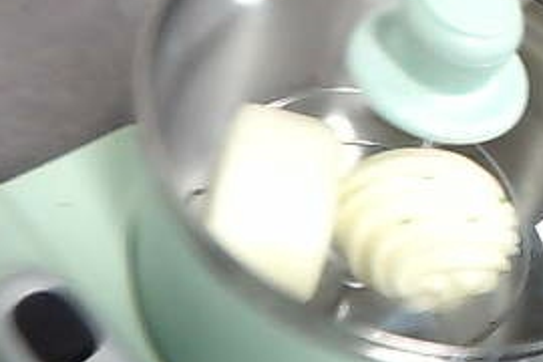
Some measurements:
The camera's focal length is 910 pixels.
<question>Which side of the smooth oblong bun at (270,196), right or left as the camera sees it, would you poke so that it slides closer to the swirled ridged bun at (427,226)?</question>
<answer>Left.</answer>
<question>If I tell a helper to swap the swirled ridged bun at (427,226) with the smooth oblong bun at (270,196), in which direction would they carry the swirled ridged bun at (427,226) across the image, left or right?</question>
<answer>Left.</answer>
